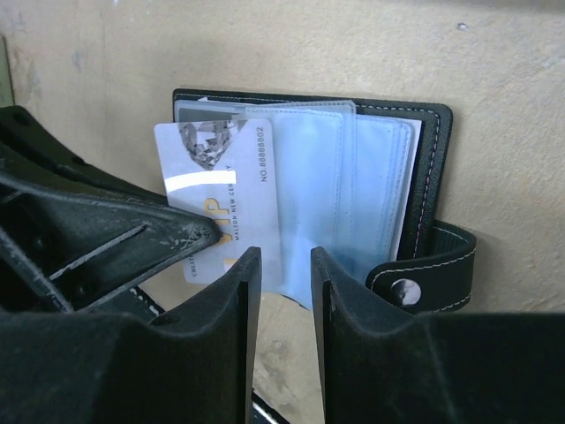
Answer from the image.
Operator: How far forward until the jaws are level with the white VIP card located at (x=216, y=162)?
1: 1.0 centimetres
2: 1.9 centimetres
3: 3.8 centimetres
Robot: 3
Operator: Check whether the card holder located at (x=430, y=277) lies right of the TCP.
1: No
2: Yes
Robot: 2
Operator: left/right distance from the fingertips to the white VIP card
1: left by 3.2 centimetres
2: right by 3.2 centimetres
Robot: 1
